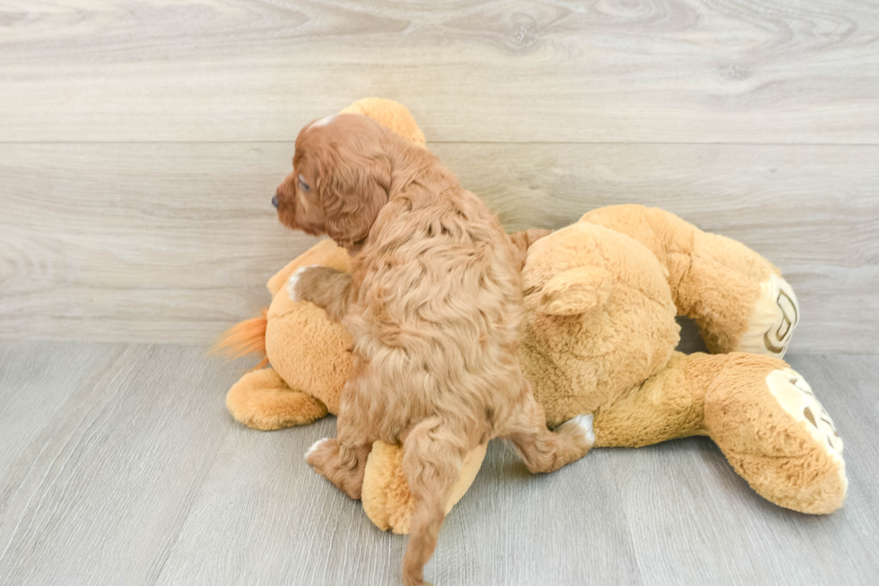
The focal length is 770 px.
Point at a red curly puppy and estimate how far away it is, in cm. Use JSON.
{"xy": [416, 315], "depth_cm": 51.2}
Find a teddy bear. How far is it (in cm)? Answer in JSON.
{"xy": [592, 354], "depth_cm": 58.3}
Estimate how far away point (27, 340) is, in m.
0.813
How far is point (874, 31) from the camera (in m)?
0.613
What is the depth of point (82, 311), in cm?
79.1
